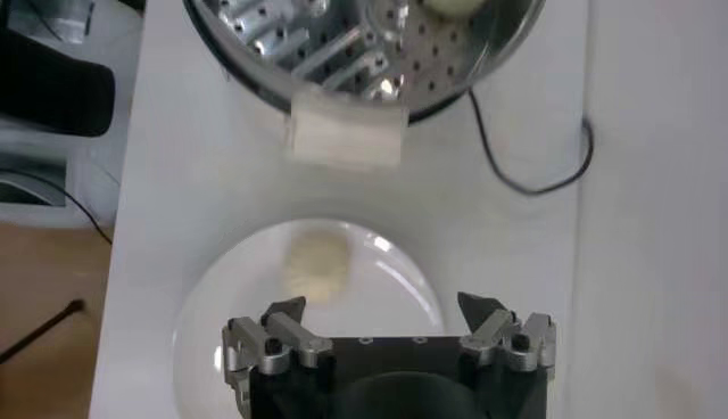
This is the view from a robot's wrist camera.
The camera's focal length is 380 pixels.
Farther one, pixel <640, 190> or the plate at pixel <387, 285>?
Answer: pixel <640, 190>
Farther one, pixel <238, 18> or pixel <652, 213>?
Answer: pixel <652, 213>
Farther one, pixel <441, 326> or pixel <628, 295>?
Answer: pixel <628, 295>
